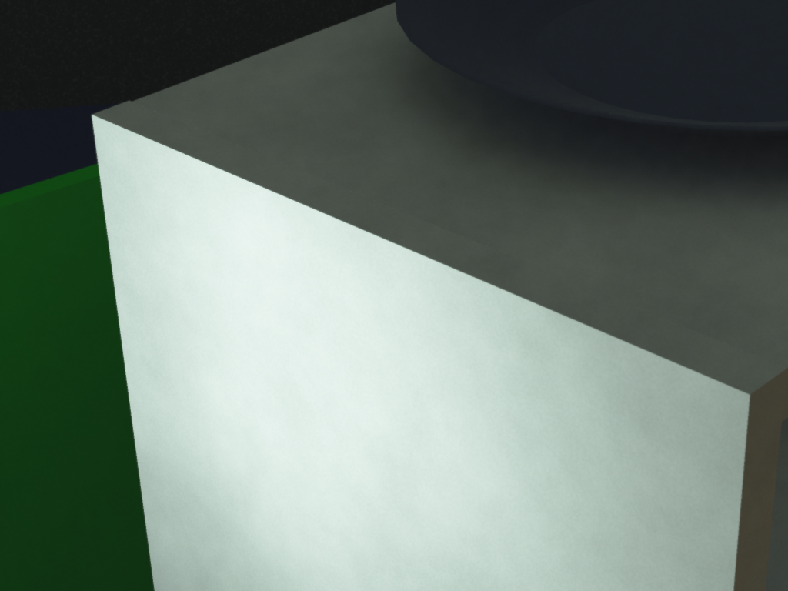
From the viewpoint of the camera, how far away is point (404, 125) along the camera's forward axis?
0.562 meters

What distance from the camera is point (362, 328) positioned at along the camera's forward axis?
20.18 inches

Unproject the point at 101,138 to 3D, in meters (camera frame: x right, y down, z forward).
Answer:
(-0.101, -0.054, 0.579)

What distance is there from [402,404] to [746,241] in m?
0.115

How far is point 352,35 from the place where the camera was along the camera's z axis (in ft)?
2.092

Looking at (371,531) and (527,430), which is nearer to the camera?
(527,430)

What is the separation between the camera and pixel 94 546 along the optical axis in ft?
4.522

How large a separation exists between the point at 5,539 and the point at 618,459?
95.2 centimetres

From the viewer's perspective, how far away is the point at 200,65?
349.0cm

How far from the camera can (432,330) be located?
489 millimetres

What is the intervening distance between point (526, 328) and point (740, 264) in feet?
0.210

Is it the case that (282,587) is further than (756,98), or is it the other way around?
(282,587)

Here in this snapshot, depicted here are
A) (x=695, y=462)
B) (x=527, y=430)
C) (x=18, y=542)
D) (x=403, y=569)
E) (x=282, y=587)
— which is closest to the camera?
(x=695, y=462)

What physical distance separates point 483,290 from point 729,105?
0.140m

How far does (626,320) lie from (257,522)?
20.7 cm

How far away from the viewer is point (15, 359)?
4.138 ft

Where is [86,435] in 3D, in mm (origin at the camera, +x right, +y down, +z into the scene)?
(-244, 111, 1330)

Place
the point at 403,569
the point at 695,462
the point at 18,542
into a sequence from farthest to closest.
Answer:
the point at 18,542, the point at 403,569, the point at 695,462

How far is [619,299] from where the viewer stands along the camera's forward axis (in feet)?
1.490

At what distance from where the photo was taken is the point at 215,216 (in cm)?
54.7

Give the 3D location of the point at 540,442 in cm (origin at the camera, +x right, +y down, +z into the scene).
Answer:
(4.1, 4.2, 47.3)

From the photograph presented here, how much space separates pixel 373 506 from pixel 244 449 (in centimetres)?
6.5

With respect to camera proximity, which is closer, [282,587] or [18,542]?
[282,587]
